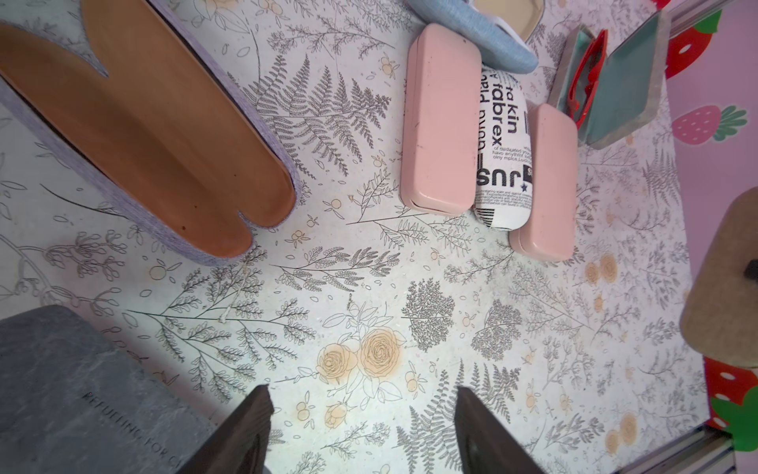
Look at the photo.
Q: Question for the scene: gripper goes 20 in ahead in its facing direction — is the blue case located at (x=484, y=37) still beyond it? (yes/no)
A: No.
Q: Question for the scene: gripper goes 2.7 in ahead in its facing direction — is the lavender case located at (x=143, y=135) still beyond it? (yes/no)
A: Yes.
Q: Question for the scene: gripper goes 4.2 in ahead in its facing direction — is the newsprint-patterned case located at (x=505, y=143) still beyond it? (yes/no)
A: Yes.
Q: Question for the scene: gripper goes 1 in ahead in its facing direction — is the gray slab still beyond it? (yes/no)
A: No.
Q: The gray slab sits on which side of the fingers, left or right? Tell me briefly.
A: Going by the photo, left.
